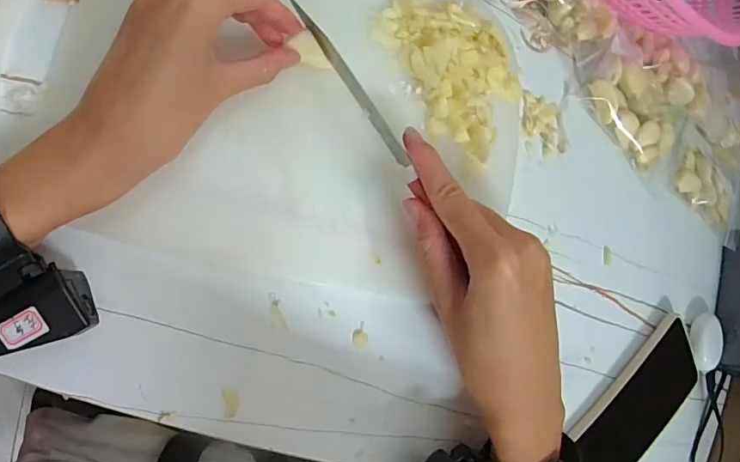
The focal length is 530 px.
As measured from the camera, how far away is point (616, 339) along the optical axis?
364mm

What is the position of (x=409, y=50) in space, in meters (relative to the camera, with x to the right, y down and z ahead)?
(0.027, -0.108, 0.304)

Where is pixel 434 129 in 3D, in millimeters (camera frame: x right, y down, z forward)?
(40, -60, 309)

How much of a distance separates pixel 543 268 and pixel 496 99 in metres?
0.124

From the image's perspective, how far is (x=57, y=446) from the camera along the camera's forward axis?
32.7cm

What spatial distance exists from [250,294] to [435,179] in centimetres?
11.3

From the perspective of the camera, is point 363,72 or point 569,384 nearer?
point 363,72

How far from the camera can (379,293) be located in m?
0.296

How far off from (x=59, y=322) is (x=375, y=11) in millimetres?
246

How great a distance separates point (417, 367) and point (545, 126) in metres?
0.184

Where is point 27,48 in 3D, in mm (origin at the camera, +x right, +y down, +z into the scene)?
(-179, -110, 234)

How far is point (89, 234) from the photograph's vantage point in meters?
0.242

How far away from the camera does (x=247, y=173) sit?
0.893 ft

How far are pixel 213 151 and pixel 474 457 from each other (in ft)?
0.741

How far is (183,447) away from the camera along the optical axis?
325 millimetres

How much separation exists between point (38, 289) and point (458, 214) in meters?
0.196

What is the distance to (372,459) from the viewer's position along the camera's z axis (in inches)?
11.39

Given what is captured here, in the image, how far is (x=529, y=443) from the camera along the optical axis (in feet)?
0.841

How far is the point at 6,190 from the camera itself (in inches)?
7.23
